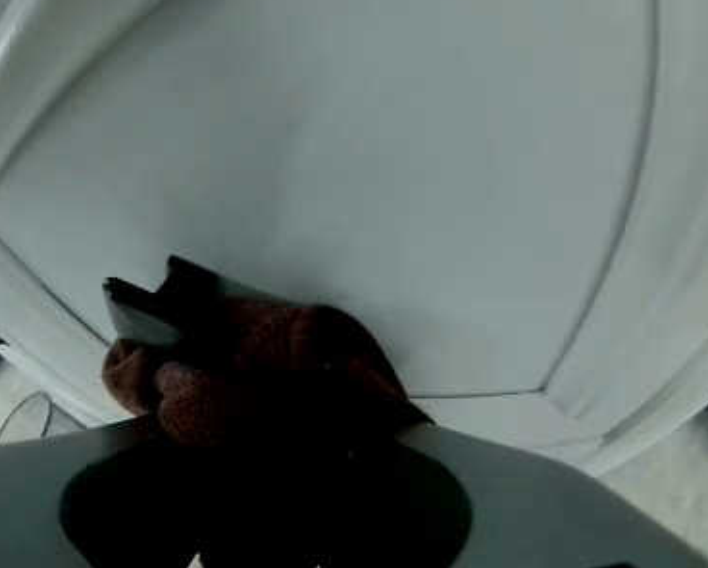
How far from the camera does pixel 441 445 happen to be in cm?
8.5

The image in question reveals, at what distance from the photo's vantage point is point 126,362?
8.3 centimetres

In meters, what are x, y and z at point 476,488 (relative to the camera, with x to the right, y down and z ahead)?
(0.032, 0.049, 0.066)

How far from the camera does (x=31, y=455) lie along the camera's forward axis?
3.8 centimetres

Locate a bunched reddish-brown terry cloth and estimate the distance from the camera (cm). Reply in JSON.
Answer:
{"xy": [268, 359], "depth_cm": 8.7}

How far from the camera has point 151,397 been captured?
8.5 cm

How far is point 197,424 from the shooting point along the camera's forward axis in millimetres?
69

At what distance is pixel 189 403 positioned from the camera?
0.07 meters

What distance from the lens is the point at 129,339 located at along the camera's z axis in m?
0.08

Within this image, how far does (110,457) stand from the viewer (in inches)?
2.05
